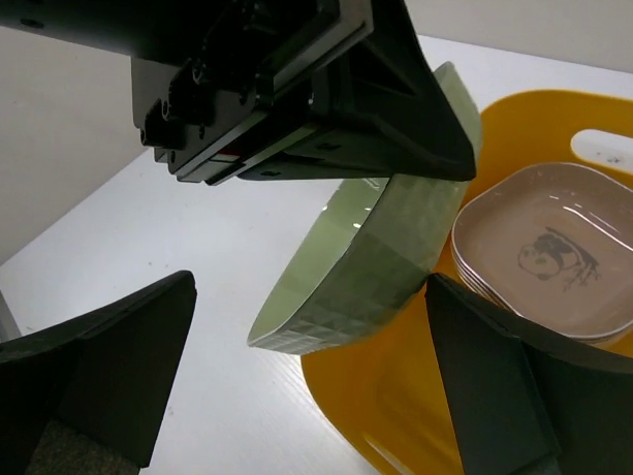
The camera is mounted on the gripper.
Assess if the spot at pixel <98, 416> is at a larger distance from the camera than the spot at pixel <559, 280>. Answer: No
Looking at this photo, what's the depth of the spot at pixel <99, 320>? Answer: Approx. 3.8 inches
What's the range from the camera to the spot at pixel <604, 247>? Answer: Approx. 12.5 inches
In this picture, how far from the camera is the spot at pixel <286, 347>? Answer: Approx. 6.4 inches
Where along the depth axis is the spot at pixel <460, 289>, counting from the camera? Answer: Approx. 4.8 inches
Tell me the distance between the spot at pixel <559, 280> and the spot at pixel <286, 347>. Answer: Approx. 10.1 inches
